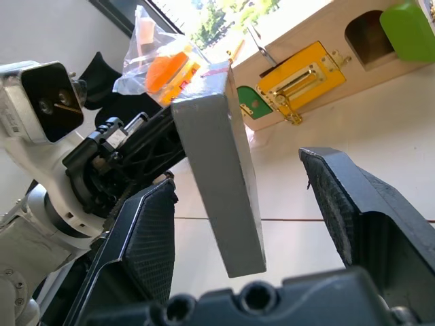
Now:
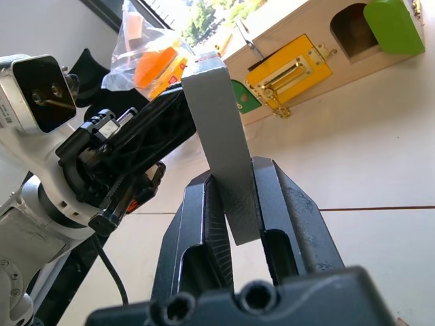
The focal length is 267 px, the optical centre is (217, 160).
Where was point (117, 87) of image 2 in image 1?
[128, 91]
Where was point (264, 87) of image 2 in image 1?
[275, 93]
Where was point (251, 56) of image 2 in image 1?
[263, 63]
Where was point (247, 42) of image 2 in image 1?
[260, 48]
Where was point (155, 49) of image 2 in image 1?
[166, 54]
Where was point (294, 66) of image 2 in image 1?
[307, 72]
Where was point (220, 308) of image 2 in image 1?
on the gripper
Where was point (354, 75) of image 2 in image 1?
[368, 82]
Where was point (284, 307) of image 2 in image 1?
on the gripper
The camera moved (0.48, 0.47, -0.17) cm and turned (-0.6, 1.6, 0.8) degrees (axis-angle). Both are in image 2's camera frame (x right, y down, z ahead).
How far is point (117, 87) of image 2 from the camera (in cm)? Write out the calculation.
Match in image 1: (128, 91)
Lens distortion: small
Corrected for the turn = (128, 91) rotated by (0.6, -1.6, -0.8) degrees = (118, 89)
Parallax in y = 89 - 87 = 2 px, too small to triangulate
Depth ≈ 55.1 cm
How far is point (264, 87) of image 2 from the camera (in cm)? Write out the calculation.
Match in image 1: (275, 93)
Lens distortion: small
Corrected for the turn = (275, 93) rotated by (0.6, -1.6, -0.8) degrees = (266, 90)
Parallax in y = 90 - 87 = 3 px, too small to triangulate
Depth ≈ 36.7 cm
